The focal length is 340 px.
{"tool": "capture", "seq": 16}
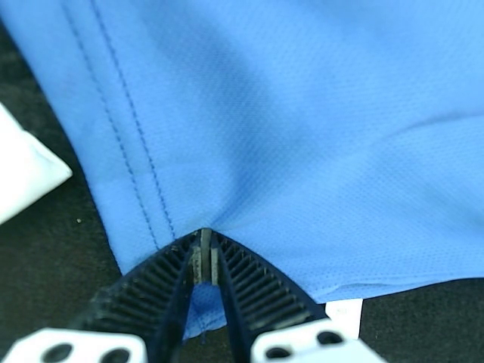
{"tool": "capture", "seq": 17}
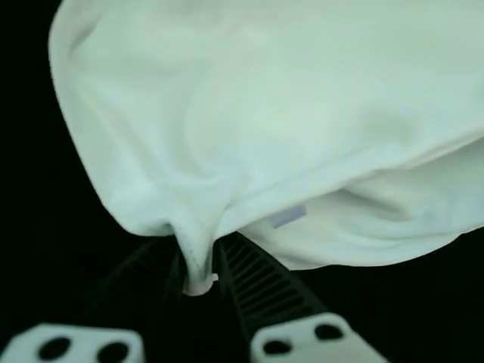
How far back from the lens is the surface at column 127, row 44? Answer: Roughly 5.8 in.
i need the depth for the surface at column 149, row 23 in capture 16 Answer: Roughly 4.2 in.
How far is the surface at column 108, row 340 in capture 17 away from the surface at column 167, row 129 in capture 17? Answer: Roughly 3.6 in.
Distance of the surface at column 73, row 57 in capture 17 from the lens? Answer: Roughly 5.8 in.
